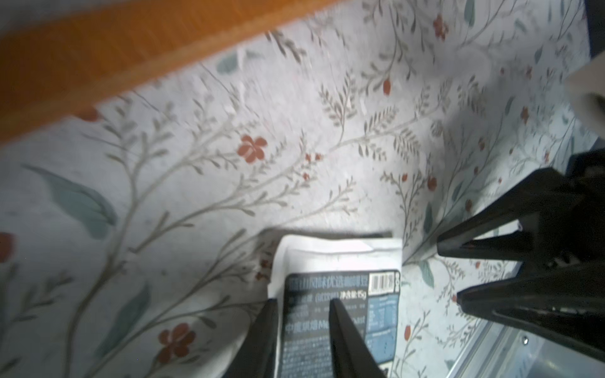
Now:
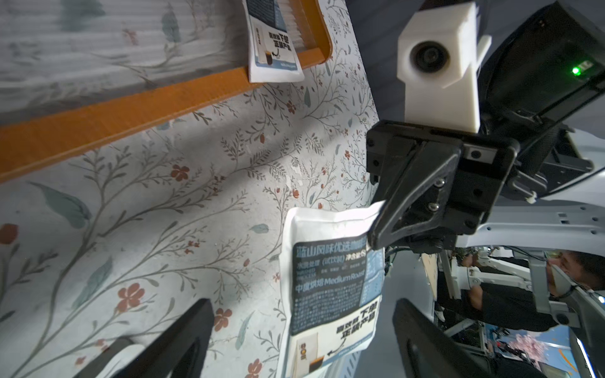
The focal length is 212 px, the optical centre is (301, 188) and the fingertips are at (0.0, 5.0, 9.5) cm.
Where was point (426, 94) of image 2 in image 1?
out of view
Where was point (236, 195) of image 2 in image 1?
[338, 186]
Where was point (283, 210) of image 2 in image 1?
[410, 211]
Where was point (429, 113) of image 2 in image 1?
out of view
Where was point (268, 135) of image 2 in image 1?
[397, 80]
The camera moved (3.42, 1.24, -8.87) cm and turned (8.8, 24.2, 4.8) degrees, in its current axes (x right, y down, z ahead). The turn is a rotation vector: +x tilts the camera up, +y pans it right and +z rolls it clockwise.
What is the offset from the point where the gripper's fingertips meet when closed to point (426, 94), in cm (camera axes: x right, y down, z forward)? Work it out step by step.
Match in image 1: out of view, so can't triangulate
Depth ≈ 13.5 cm
Right of the camera ≈ 8.0 cm
Down from the camera ≈ -5.6 cm
From the fingertips = (right, down, depth) − fingertips = (8.0, -5.6, 13.5) − (0.0, 5.0, 9.5) = (8.0, -10.6, 4.0) cm
Between the fingers? no
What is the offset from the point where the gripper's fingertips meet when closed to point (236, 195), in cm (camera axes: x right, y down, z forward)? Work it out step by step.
Match in image 1: (338, 186)
Lens distortion: small
Without the rotation = (338, 186) rotated by (-8.8, -24.2, -4.8) degrees = (248, 220)
Parallax in y = 220 − 195 = 25 px
Pixels from centre = 220 − 188 = 32 px
Depth = (focal length × move down − pixels from centre × move ahead) / parallax = (212 × 1.24 − 32 × (-8.87)) / 25 = (262.88 − (-283.84)) / 25 = 546.72 / 25 = 21.9 cm
Right of the camera = (x − centre x) × depth / focal length = (236 − 301) × 21.9 / 212 = -6.7 cm
Down from the camera = (y − centre y) × depth / focal length = (195 − 188) × 21.9 / 212 = 0.7 cm
From the fingertips = (right, down, depth) − fingertips = (-6.7, 0.7, 21.9) − (0.0, 5.0, 9.5) = (-6.7, -4.3, 12.4) cm
Between the fingers? no
